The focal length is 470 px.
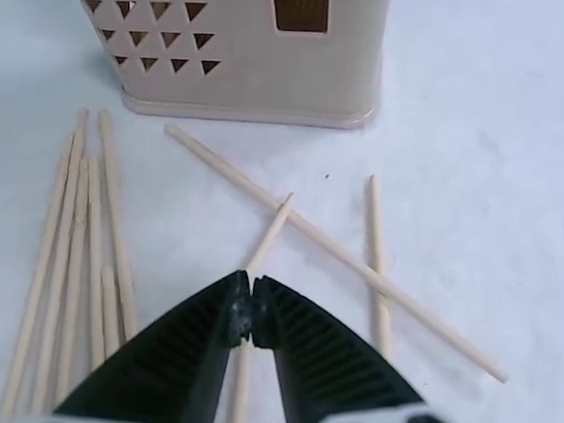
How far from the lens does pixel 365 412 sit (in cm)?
8.3

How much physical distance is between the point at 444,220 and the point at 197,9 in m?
0.145

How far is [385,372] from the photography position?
0.310 feet

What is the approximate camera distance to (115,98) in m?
0.277

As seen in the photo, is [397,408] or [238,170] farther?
[238,170]

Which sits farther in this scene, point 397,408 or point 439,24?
point 439,24

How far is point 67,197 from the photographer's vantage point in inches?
9.47

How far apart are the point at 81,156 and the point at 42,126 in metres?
0.038

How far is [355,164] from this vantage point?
0.787 feet

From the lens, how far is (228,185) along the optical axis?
9.41 inches

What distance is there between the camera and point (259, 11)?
19.6 centimetres

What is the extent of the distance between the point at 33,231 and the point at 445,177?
207 millimetres

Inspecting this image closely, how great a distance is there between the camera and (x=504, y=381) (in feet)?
0.601

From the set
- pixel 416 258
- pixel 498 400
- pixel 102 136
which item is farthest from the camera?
pixel 102 136

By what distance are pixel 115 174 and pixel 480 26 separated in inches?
8.94

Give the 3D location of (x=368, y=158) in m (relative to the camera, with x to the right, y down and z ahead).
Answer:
(0.044, -0.027, 0.241)

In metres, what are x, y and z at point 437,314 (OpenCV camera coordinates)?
(0.065, 0.043, 0.200)

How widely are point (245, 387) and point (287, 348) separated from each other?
93 mm

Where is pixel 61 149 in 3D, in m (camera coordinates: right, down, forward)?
(-0.125, -0.035, 0.261)

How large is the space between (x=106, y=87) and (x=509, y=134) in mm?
228

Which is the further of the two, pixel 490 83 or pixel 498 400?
pixel 490 83

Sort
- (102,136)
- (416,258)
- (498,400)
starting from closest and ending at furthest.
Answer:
(498,400), (416,258), (102,136)

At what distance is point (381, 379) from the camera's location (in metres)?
0.092
